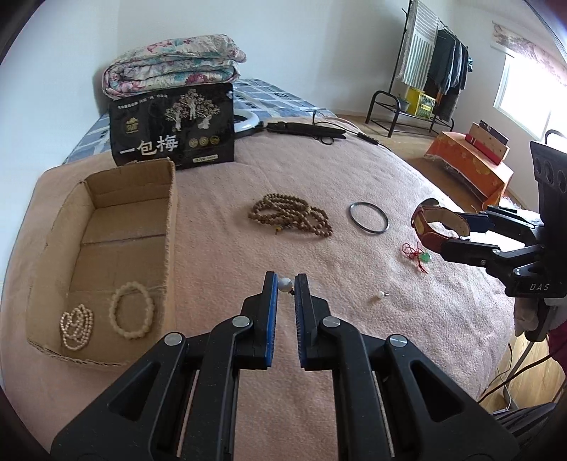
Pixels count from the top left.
Depth of point (190,289) from the viewer?
=> ~20.8 centimetres
Is point (283,83) at a shallower depth than point (280,42)? Yes or no?
=> no
What is the depth value of point (171,289)?
=> ~17.3 centimetres
please estimate depth for point (447,183)
=> ~125.7 centimetres
